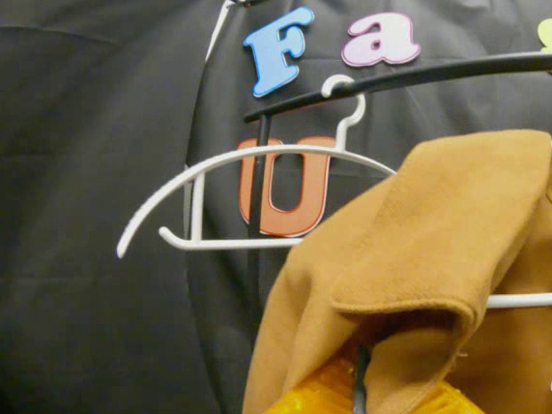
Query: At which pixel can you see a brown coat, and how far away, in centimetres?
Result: [451, 246], 8.6 cm
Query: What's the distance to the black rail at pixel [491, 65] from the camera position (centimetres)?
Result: 15.3 cm
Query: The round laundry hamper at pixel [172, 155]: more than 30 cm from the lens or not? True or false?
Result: can't see any round laundry hamper
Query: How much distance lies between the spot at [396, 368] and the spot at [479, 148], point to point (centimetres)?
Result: 10.7 cm
